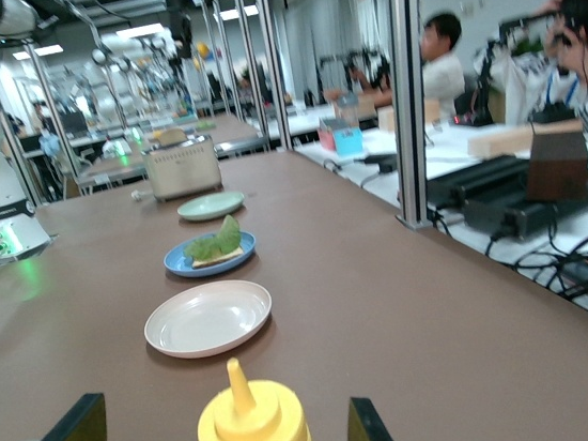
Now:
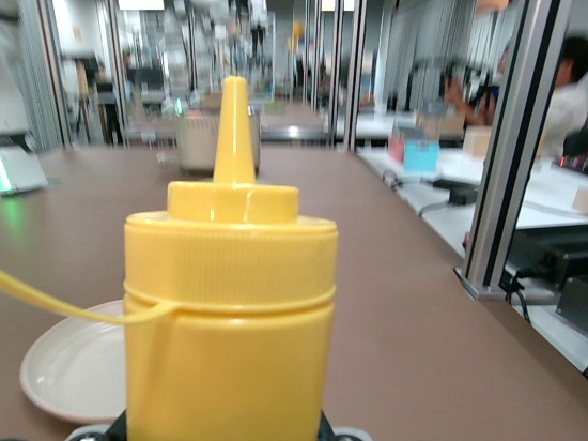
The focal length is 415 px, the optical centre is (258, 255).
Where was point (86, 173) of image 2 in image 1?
[76, 223]
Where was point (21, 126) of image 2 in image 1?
[21, 196]
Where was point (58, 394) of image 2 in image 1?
[177, 351]
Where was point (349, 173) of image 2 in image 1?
[296, 169]
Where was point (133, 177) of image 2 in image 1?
[119, 215]
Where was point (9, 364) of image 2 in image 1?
[128, 349]
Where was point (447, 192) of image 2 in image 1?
[376, 165]
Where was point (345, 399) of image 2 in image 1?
[352, 304]
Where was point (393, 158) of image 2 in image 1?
[327, 148]
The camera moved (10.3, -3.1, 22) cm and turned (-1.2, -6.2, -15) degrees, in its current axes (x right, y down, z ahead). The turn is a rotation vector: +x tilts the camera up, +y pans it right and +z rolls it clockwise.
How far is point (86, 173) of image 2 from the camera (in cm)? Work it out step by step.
Match in image 1: (76, 223)
Lens distortion: small
Without the rotation = (76, 223) rotated by (1.2, 6.2, 15) degrees = (141, 177)
Disparity in x = 141 - 86 = 55 px
Pixels from centre = 141 - 258 = -117 px
Depth = (focal length × move right - pixels from centre × move ahead) / disparity = (415 × 10.3 - (-117) × 22) / 55 = (4274.5 - (-2574)) / 55 = 6848.5 / 55 = 124.5 cm
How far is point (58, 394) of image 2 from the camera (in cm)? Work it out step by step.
Match in image 1: (177, 351)
Lens distortion: small
Without the rotation = (177, 351) rotated by (1.2, 6.2, 15) degrees = (202, 322)
Disparity in x = 202 - 58 = 144 px
Pixels from centre = 202 - 258 = -56 px
Depth = (focal length × move right - pixels from centre × move ahead) / disparity = (415 × 10.3 - (-56) × 22) / 144 = (4274.5 - (-1232)) / 144 = 5506.5 / 144 = 38.2 cm
